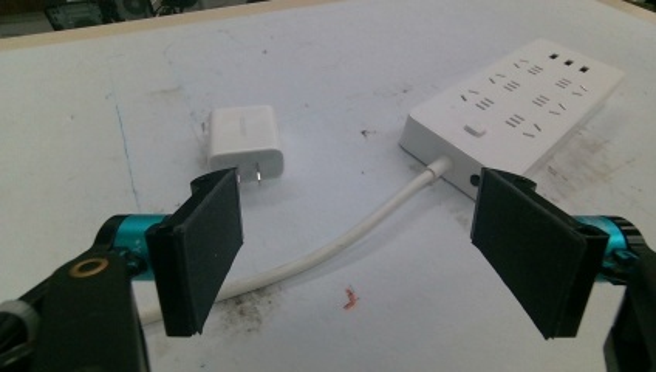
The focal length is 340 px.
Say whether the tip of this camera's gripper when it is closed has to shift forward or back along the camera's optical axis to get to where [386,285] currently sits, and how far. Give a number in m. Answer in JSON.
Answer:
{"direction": "forward", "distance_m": 0.064}

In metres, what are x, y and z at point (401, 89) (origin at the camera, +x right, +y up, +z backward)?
(0.070, 0.089, -0.313)

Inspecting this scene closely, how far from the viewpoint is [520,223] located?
0.275 ft

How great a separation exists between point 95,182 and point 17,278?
0.223 ft

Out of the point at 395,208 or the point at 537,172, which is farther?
the point at 537,172

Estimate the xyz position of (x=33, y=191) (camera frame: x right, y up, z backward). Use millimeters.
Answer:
(-183, -4, -207)

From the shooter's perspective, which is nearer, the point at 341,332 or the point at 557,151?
the point at 341,332

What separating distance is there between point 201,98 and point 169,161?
0.257 ft

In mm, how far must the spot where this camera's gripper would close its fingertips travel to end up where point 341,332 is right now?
78

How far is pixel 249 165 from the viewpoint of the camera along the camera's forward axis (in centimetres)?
21.1

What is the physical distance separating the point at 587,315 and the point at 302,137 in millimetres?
204

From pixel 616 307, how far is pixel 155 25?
1.536 feet

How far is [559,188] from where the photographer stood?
23.7cm

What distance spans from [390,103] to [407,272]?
16.6 cm

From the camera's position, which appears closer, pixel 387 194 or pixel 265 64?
pixel 387 194

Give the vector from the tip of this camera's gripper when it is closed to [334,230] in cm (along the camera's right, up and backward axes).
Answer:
(-0.6, -2.0, -8.9)

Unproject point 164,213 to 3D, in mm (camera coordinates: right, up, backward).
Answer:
(-98, -17, -202)

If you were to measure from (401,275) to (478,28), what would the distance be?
38.2cm

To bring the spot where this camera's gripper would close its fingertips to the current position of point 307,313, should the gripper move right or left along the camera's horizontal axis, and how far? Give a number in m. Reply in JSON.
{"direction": "left", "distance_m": 0.020}

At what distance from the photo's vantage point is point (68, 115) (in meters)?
0.259

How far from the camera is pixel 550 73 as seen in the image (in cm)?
29.1

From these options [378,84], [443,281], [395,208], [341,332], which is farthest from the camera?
[378,84]

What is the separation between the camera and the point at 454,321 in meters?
0.165

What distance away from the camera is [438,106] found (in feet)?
0.800

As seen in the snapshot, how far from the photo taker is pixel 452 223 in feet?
0.682

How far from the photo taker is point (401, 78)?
0.328 m

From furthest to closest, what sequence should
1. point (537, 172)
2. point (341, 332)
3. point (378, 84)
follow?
point (378, 84) → point (537, 172) → point (341, 332)
